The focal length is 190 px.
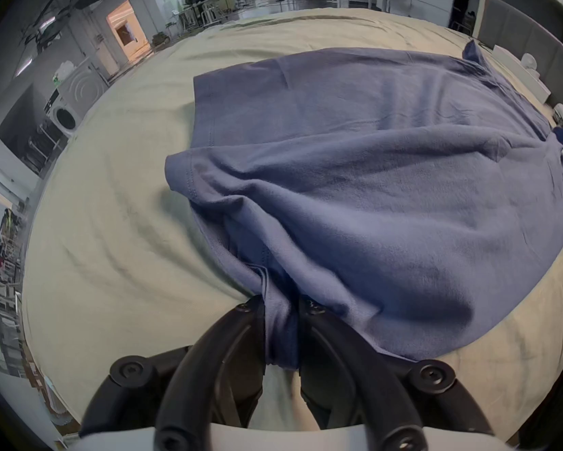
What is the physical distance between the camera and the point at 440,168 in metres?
0.107

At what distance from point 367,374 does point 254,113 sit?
0.190 meters

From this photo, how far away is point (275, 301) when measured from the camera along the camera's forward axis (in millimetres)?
97

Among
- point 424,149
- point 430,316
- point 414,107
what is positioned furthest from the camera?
point 414,107

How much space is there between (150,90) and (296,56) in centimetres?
29.3

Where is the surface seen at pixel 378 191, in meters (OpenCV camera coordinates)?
(0.063, -0.022, 0.114)

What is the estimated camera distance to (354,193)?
11.6 cm

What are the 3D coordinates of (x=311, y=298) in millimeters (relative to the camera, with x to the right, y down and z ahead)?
(16, 39, 98)

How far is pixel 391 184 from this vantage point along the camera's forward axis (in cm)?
11.3

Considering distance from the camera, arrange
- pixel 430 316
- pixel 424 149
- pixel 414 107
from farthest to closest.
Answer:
pixel 414 107 → pixel 424 149 → pixel 430 316

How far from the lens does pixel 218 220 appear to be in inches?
4.82

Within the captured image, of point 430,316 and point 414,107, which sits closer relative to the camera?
point 430,316

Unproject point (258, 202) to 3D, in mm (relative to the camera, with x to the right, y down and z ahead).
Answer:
(-14, -14, 118)

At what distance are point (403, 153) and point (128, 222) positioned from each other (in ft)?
0.735

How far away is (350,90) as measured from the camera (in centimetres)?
14.8

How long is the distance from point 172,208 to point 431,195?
0.608ft

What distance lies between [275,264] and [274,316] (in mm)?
29

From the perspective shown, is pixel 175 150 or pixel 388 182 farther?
pixel 175 150

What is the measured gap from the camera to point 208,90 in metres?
0.160

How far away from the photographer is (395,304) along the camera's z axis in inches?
3.52

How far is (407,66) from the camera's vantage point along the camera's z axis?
0.517ft

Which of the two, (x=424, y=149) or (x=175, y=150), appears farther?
(x=175, y=150)

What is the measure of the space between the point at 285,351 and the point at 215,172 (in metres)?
0.119
